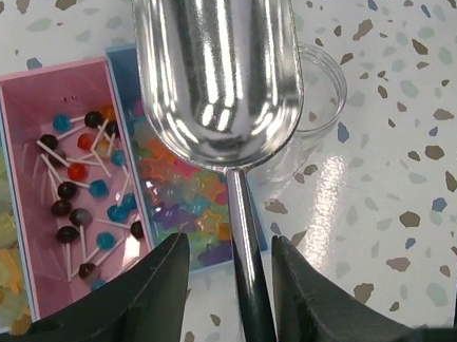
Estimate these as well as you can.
fingertips to the multicoloured star-shaped candies at x=176, y=198 under 40 centimeters?

yes

